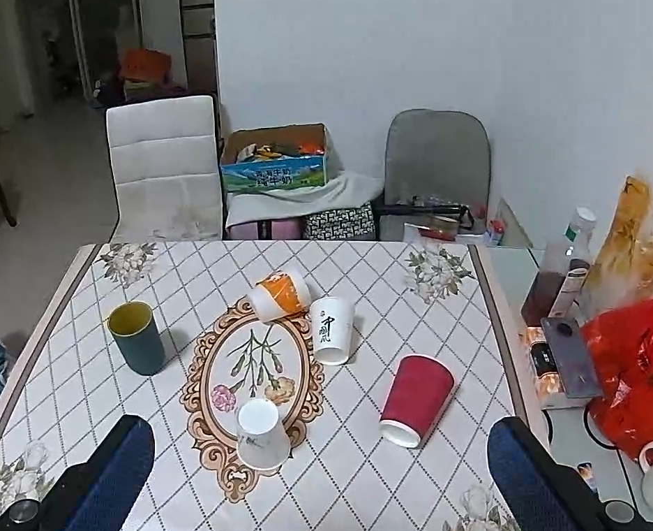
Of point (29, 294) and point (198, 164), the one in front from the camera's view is point (198, 164).
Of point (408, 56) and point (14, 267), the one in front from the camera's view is point (408, 56).
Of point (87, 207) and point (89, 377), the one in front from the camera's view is point (89, 377).
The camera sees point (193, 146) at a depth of 1.40 meters.
